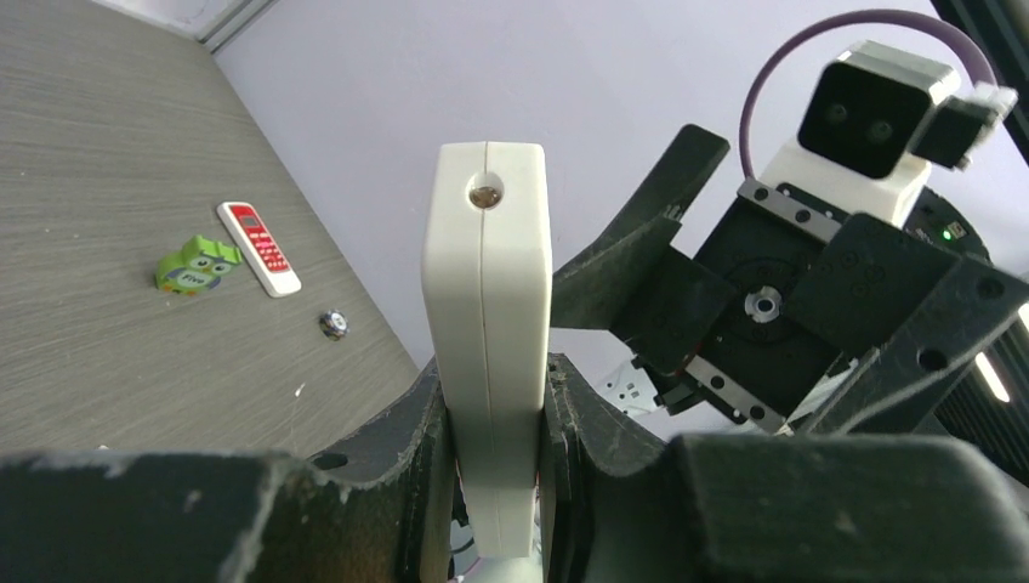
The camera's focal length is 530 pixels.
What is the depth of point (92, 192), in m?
0.495
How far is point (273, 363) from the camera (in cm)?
58.6
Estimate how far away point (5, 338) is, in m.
0.366
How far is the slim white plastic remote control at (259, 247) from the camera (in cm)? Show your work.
Actual size ≈ 13.6 cm
Opposite edges: (229, 201), (289, 294)
Size in pixels = √((289 − 229)² + (294 − 201)²) = 111 px
Depth = focal length × actual size ÷ size in pixels = 530 × 13.6 ÷ 111 = 64.9 cm
